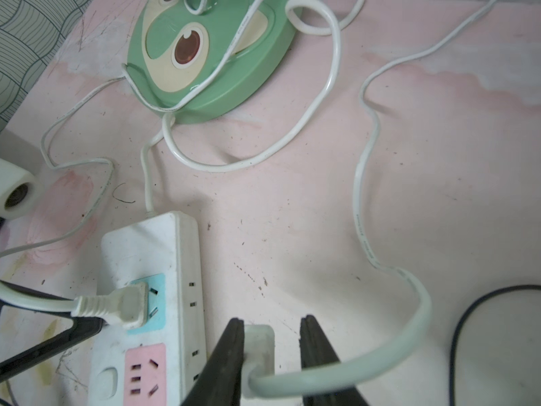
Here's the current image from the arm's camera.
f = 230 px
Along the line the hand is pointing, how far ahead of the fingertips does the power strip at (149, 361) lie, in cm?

2.6

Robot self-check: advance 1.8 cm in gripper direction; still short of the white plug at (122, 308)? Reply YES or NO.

YES

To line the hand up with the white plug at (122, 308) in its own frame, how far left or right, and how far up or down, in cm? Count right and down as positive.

-9.7, 3.8

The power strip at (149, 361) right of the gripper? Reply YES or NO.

NO

